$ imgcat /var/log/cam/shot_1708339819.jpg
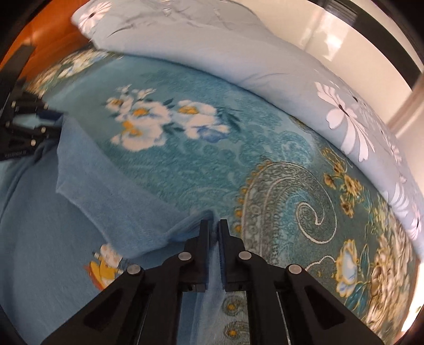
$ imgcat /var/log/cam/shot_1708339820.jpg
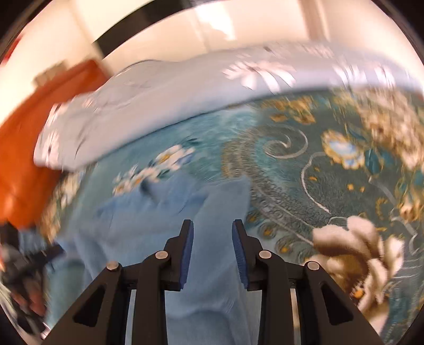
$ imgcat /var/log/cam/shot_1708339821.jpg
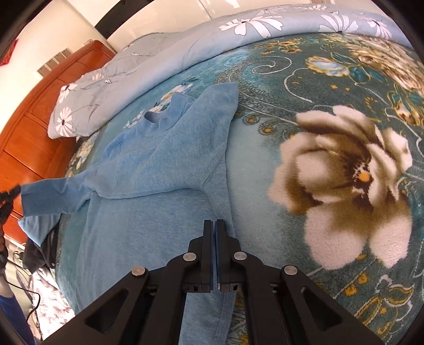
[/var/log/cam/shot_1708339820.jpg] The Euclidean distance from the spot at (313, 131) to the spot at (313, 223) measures 0.163 meters.
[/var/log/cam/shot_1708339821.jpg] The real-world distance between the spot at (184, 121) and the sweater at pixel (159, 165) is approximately 0.060 meters.
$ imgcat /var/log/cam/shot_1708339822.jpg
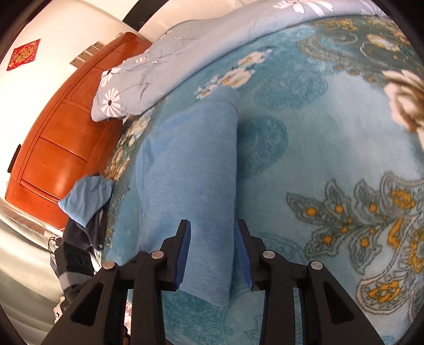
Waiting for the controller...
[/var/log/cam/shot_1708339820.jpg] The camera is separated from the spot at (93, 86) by 0.921 meters.
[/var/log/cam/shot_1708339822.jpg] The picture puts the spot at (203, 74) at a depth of 0.425 meters.
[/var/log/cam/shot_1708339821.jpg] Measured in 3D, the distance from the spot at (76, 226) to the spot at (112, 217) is 0.188 meters.
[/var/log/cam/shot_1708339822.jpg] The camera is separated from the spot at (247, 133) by 0.198 meters.
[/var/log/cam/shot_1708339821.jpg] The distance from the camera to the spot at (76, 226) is 0.275 meters.
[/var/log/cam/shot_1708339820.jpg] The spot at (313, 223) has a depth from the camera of 0.150 meters.
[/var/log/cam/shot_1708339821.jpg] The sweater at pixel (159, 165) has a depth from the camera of 0.184 meters.
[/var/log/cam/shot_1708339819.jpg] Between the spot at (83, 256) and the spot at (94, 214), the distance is 0.047 meters.
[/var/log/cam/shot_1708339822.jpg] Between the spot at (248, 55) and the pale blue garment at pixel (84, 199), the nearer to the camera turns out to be the spot at (248, 55).
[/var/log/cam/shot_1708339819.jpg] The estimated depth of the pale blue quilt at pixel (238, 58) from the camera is 0.262 meters.
